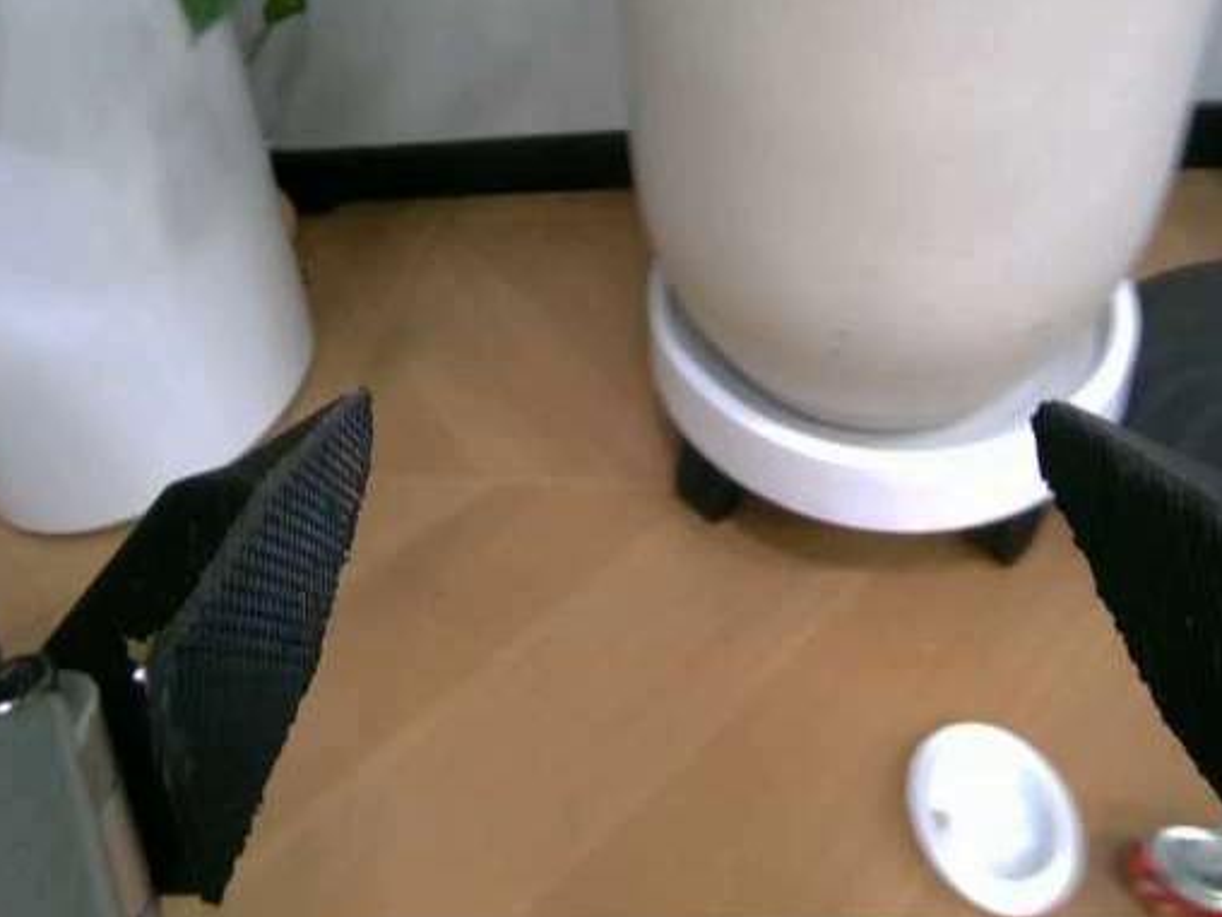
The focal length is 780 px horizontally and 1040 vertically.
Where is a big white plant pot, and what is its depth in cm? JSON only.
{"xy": [905, 111], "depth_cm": 43.5}
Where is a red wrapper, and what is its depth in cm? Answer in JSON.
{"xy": [1206, 879], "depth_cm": 44.0}
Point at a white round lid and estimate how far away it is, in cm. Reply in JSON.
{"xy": [994, 817], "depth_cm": 48.8}
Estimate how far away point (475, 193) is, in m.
1.10
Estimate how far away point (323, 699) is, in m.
0.60
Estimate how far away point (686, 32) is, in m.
0.51
